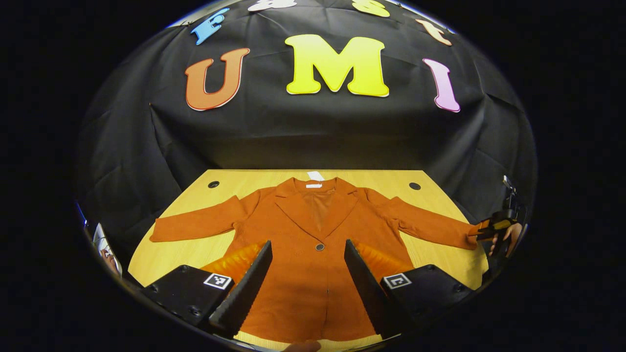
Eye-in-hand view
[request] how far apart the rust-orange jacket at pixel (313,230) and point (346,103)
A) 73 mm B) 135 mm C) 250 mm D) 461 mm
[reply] D
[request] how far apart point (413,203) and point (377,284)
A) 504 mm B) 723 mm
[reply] A
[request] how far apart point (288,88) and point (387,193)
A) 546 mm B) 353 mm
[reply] A
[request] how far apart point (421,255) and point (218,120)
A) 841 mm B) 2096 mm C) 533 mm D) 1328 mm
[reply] A
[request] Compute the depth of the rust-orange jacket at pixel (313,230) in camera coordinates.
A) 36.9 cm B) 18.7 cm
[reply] A
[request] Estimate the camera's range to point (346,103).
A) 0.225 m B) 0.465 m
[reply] B
